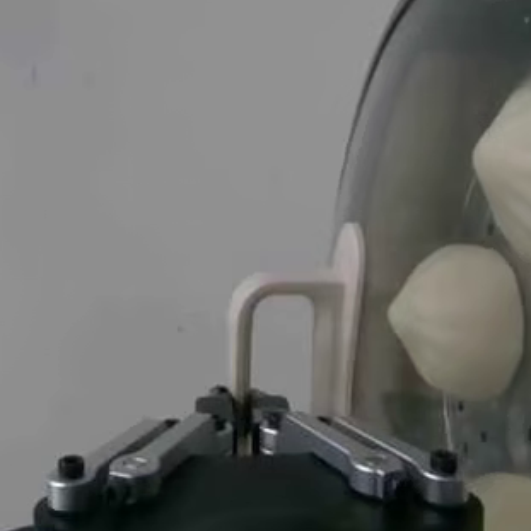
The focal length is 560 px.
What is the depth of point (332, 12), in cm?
45.3
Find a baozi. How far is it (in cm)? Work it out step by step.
Position in the image: (456, 309)
Edge pixels: (410, 355), (518, 293)
Size in the image = sqrt((518 - 410)^2 + (355 - 293)^2) = 125 px
True size: about 5.9 cm
Distance = focal length * true size / size in the image = 560 * 5.9 / 125 = 26.4 cm
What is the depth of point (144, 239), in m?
0.493
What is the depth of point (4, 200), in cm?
48.4
